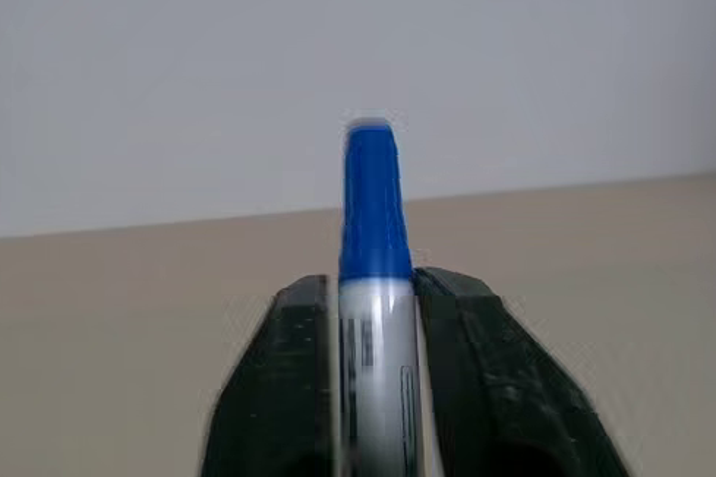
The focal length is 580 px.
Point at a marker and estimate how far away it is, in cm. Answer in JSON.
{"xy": [381, 436], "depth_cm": 8.3}
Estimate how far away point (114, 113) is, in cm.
52.2
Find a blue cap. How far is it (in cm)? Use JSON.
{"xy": [375, 248], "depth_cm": 10.4}
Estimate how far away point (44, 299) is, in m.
0.457
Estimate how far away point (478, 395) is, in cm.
6.8
